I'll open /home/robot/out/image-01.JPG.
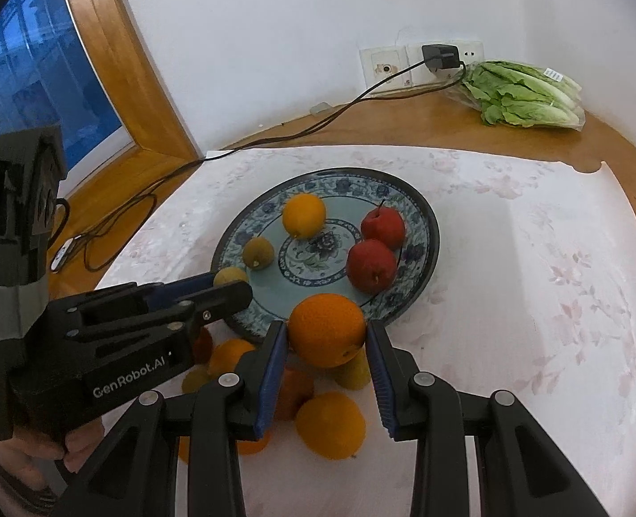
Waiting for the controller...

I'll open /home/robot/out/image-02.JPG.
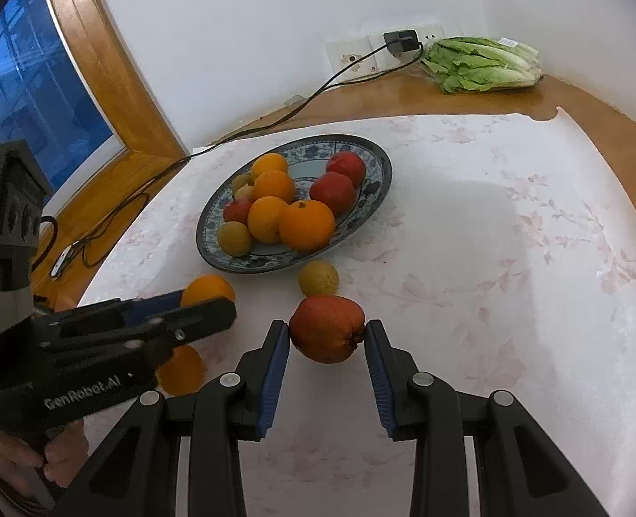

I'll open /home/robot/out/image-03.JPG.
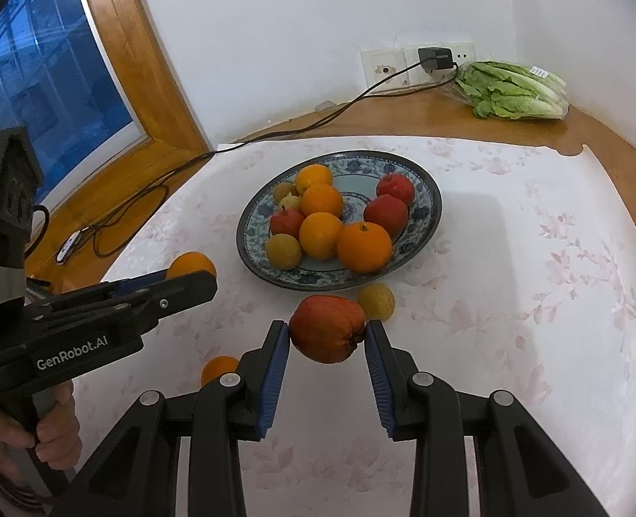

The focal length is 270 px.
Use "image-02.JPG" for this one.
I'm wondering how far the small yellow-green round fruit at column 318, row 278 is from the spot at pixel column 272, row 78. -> 45.3 centimetres
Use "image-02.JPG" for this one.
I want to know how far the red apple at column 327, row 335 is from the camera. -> 10.9 centimetres
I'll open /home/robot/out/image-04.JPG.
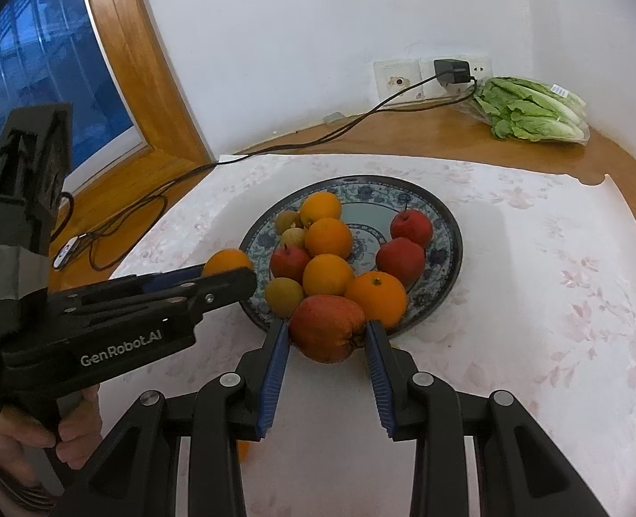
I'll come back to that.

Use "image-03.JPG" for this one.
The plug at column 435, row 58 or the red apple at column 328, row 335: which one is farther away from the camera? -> the plug
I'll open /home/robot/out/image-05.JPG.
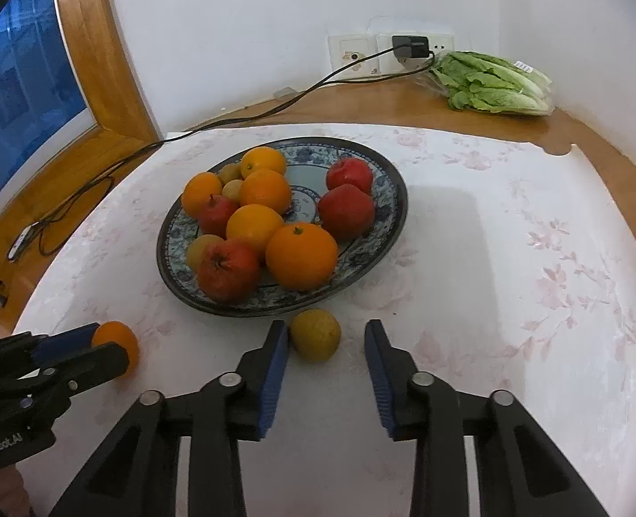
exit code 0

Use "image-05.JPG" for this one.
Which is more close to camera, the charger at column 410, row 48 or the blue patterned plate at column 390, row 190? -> the blue patterned plate
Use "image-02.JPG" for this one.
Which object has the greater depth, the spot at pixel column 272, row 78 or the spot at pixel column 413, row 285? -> the spot at pixel column 272, row 78
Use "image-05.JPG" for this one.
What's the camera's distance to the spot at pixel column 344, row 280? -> 12.9 centimetres
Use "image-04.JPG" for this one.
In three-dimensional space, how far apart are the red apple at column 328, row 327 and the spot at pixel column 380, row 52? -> 48.4 centimetres
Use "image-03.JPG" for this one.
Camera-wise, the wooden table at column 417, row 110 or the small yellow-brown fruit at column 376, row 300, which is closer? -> the small yellow-brown fruit
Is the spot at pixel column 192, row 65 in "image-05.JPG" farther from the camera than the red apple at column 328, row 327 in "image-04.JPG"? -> yep
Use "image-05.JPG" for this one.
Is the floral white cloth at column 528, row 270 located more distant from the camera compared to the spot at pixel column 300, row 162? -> nope
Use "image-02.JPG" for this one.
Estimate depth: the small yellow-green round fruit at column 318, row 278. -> 15.4 centimetres
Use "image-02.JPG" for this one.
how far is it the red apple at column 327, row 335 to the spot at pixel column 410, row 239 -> 9.5 centimetres
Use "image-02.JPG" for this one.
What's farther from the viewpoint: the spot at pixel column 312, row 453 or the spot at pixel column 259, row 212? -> the spot at pixel column 259, row 212
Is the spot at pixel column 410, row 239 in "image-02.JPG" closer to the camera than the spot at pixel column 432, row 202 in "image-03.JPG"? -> yep
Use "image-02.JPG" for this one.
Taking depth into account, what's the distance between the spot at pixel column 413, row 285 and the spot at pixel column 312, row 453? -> 10.6 centimetres
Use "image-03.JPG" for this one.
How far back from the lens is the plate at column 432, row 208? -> 19.6 centimetres
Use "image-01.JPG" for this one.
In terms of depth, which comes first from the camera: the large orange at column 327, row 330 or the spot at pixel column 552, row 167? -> the large orange at column 327, row 330
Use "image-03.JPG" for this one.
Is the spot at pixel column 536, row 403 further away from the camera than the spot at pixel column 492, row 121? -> nope
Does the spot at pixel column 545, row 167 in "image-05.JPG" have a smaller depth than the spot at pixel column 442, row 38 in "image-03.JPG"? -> yep
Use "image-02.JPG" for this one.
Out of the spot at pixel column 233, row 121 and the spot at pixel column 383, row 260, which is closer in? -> the spot at pixel column 383, row 260
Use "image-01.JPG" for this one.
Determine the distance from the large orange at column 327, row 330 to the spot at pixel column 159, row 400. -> 6.9 centimetres
